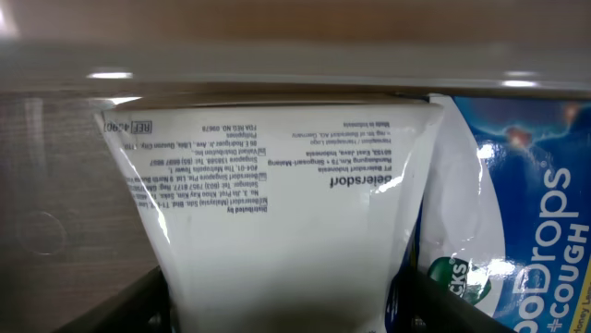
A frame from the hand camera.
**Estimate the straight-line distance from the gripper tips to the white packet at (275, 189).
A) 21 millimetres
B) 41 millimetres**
B

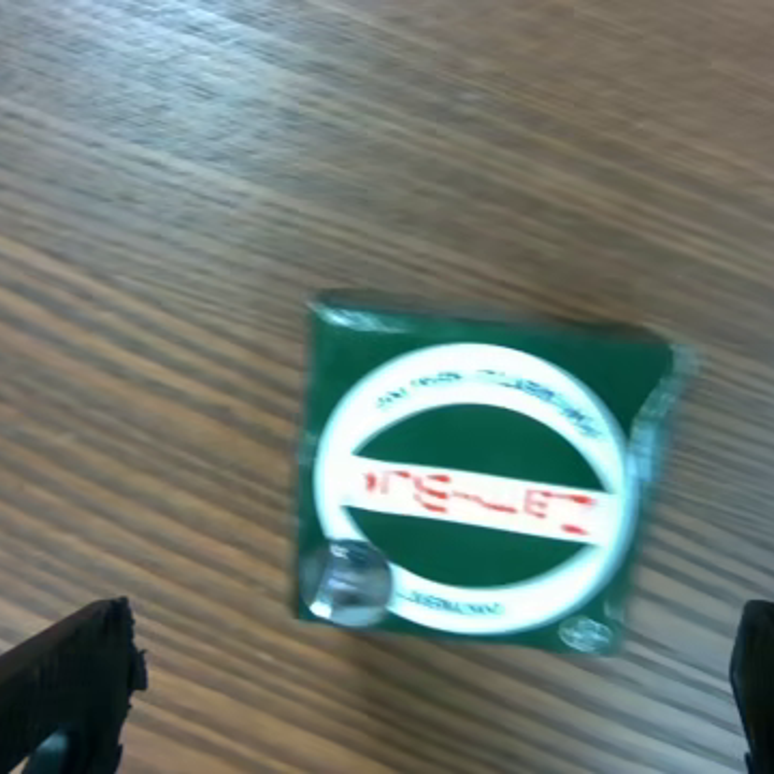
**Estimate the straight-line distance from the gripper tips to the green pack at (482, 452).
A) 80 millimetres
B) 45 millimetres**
B

